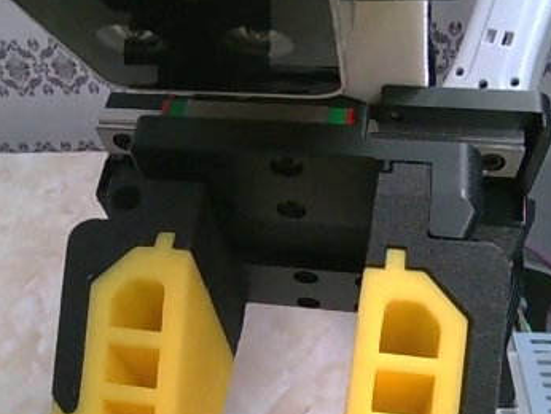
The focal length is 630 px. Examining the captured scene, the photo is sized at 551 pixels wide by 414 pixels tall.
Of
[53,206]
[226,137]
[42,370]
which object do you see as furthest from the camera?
[53,206]

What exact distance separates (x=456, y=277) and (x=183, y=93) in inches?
2.51

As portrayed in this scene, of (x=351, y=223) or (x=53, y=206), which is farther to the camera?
(x=53, y=206)

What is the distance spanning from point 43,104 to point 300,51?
0.76 meters

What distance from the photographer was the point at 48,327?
0.51 m

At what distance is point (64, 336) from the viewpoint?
0.12 m

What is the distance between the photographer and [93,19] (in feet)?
0.32

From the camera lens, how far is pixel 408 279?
11.6cm

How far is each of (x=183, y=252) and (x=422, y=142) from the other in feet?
0.17

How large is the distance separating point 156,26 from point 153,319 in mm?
63

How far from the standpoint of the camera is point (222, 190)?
0.460ft

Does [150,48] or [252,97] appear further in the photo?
[252,97]

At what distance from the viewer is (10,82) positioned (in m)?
0.78

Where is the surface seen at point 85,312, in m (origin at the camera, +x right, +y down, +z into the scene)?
(-0.038, 0.021, 0.124)

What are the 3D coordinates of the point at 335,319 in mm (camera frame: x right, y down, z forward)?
(47, 89, 491)

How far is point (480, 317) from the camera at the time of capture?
0.11 m

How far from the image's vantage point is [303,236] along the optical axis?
15.2 cm

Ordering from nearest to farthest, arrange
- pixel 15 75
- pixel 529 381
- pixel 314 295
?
pixel 314 295, pixel 529 381, pixel 15 75

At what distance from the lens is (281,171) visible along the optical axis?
13.3cm

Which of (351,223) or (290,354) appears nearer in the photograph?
(351,223)

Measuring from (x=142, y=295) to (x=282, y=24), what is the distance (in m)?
0.06

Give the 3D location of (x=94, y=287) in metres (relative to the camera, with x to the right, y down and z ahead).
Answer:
(-0.036, 0.016, 0.125)

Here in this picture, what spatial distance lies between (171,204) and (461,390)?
68mm
